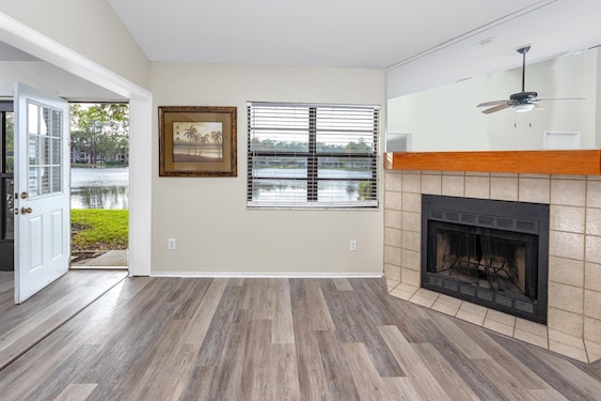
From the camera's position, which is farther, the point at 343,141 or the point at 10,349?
the point at 343,141

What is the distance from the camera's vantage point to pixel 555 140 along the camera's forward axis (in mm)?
2341

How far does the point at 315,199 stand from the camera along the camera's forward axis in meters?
3.85

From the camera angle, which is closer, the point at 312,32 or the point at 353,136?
the point at 312,32

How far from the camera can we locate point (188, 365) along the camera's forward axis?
6.93 feet

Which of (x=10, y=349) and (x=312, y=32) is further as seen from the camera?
(x=312, y=32)

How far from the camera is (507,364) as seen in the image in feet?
7.04

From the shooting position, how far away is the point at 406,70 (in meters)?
3.47

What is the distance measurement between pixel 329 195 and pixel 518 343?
2.18m

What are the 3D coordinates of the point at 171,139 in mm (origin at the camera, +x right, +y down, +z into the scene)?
(-1436, -679, 3695)

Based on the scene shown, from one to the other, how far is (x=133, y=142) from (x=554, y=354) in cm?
416

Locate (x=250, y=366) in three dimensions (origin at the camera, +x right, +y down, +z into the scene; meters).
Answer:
(-0.31, 1.03, 2.11)

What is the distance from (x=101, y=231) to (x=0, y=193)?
77.6 inches

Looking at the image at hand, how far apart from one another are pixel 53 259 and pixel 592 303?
4.79 meters

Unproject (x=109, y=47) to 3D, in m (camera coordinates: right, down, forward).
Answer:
(-1.61, -1.29, 2.78)

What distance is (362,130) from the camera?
3810 millimetres

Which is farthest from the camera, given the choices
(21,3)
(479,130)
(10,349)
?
(479,130)

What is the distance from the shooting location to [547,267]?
2.56m

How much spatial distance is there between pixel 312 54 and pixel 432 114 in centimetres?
136

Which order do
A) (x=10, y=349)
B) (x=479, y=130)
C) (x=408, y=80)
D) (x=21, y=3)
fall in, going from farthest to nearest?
(x=408, y=80)
(x=479, y=130)
(x=10, y=349)
(x=21, y=3)

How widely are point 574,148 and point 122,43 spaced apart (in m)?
3.72

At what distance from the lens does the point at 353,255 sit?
3.83 meters

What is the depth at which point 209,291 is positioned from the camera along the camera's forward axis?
133 inches
